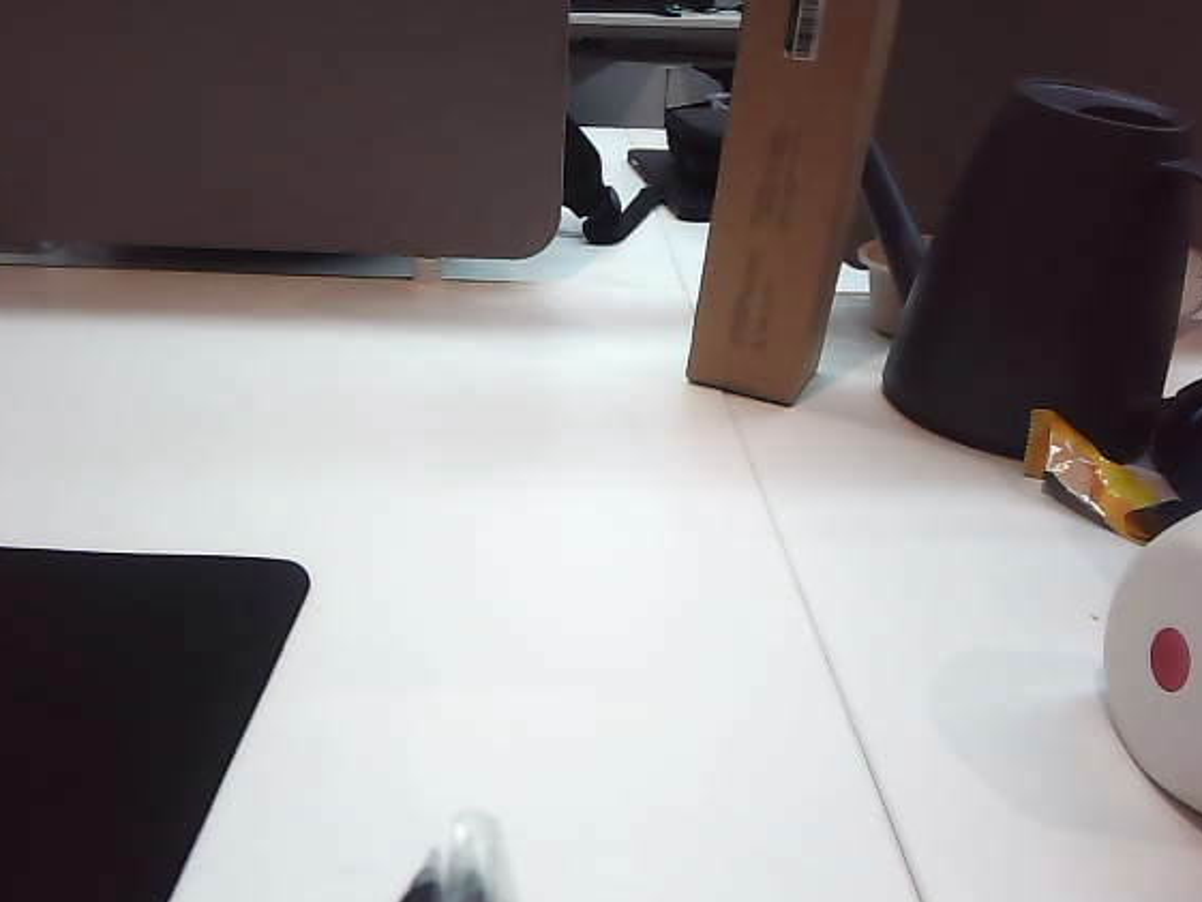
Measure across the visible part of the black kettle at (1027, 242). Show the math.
Actual span ≈ 19.0 cm
Endpoints: (997, 451), (1052, 80)
Apparent span = √((1052 − 997)² + (451 − 80)²) = 375 px
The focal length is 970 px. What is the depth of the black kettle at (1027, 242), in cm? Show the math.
Depth = focal length × actual span / apparent span = 970 × 19.0 / 375 = 49.1 cm
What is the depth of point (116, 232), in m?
0.73
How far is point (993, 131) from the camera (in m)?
0.51
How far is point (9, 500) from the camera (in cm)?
44.8
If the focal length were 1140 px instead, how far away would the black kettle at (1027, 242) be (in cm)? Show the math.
Depth = focal length × actual span / apparent span = 1140 × 19.0 / 375 = 57.8 cm
